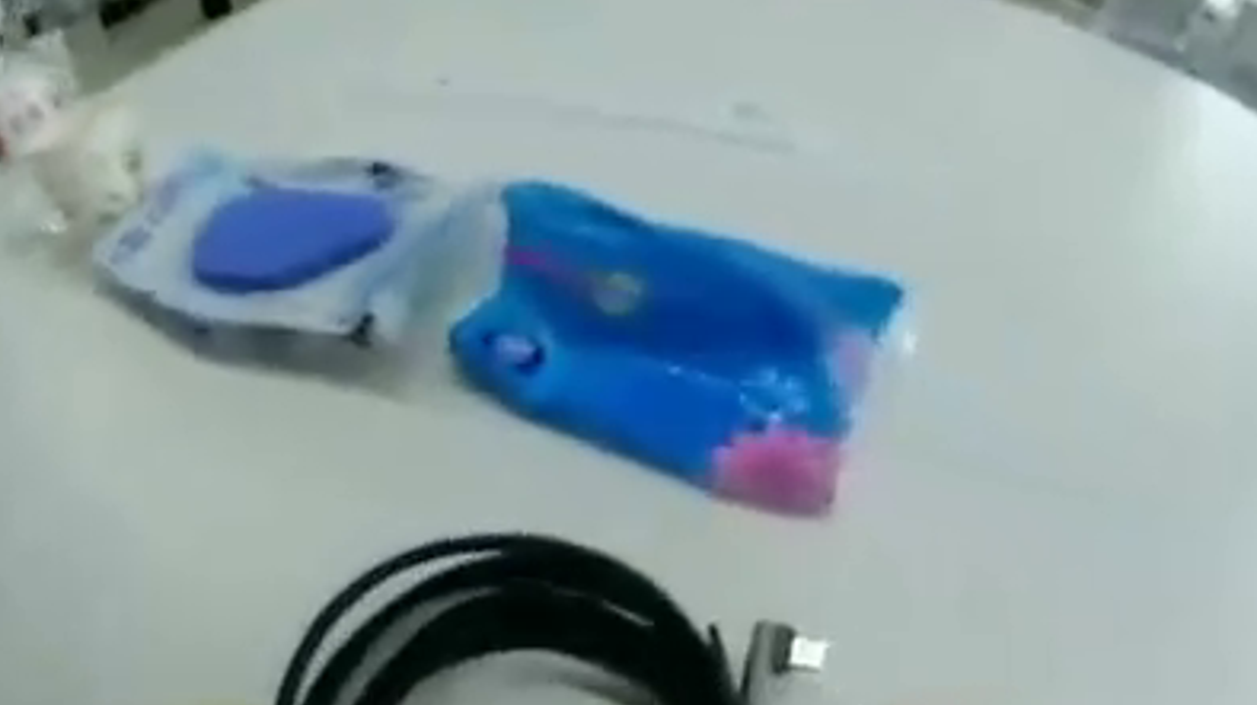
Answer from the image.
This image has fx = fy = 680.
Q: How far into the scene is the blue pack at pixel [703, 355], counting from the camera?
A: about 20.4 cm
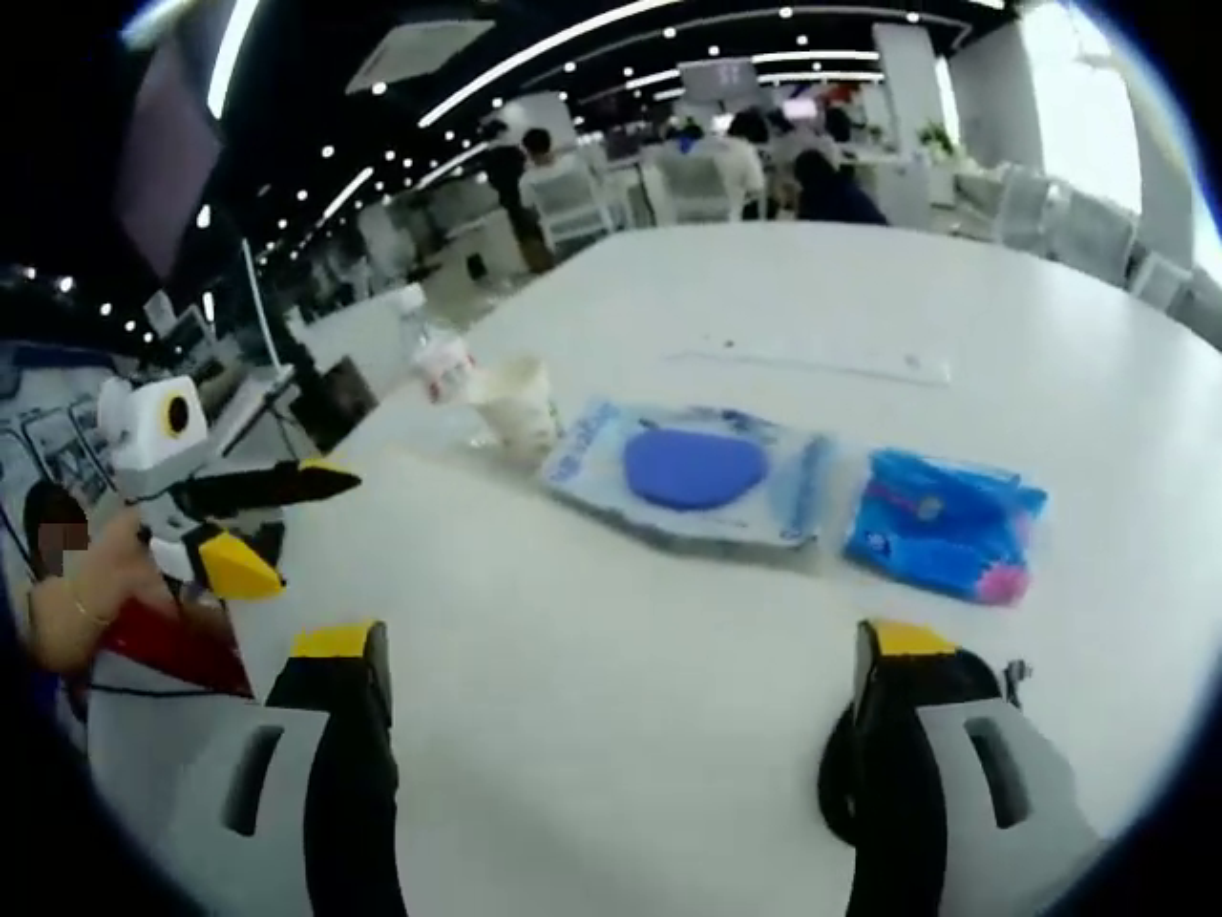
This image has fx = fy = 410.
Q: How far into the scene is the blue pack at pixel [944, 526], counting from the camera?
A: about 18.3 cm
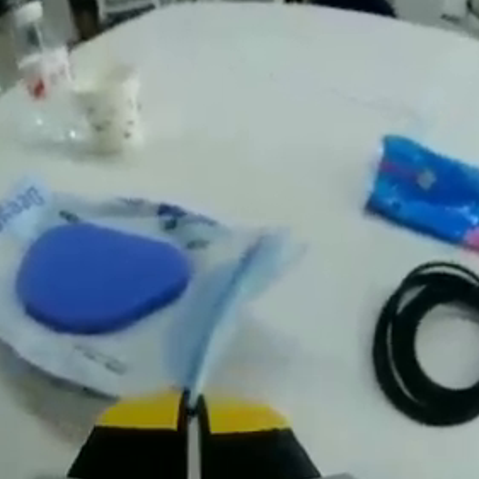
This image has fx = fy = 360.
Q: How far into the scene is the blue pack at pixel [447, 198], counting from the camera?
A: about 25.1 cm
